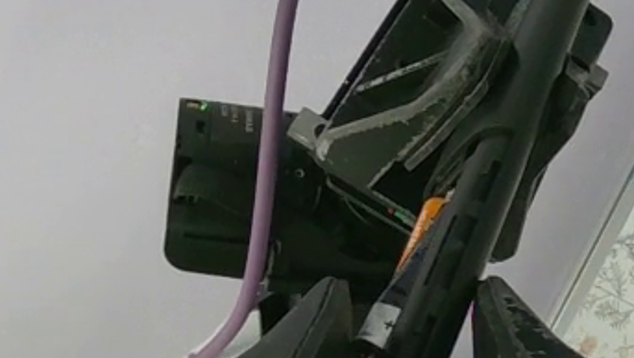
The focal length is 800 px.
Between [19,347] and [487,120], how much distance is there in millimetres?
653

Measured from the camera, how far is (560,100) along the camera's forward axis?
0.179 meters

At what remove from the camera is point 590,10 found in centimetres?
26.7

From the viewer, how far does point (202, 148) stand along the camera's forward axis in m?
0.314

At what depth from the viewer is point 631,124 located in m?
0.782

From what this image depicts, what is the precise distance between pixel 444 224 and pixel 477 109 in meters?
0.042

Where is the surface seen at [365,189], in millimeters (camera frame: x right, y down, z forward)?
(15, 3, 248)

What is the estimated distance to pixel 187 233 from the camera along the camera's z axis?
327 millimetres

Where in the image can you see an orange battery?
(422, 226)

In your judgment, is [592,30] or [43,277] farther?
[43,277]

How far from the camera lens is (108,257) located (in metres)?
0.723

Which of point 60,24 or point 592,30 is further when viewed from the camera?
point 60,24

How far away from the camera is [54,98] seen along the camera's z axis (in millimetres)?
681

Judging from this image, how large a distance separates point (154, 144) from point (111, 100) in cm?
5.0

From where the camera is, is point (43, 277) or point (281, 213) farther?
point (43, 277)

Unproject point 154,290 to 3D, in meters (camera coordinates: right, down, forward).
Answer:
(-0.143, 0.101, 0.738)

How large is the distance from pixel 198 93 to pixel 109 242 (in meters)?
0.152

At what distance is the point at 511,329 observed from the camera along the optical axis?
0.109 m
